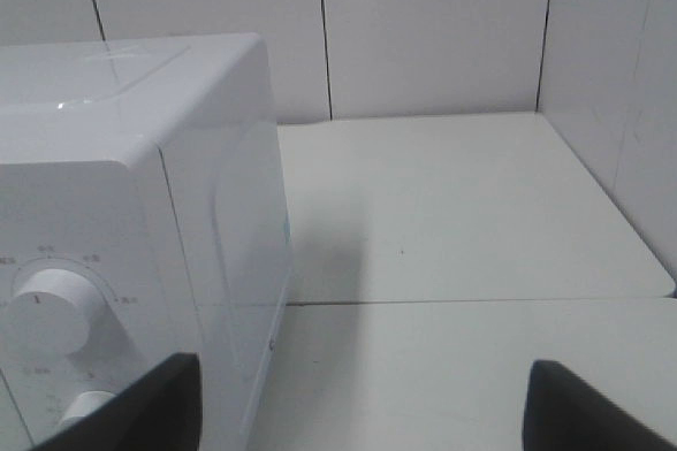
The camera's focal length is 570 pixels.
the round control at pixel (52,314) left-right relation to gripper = left
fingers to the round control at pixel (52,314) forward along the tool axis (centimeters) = 13
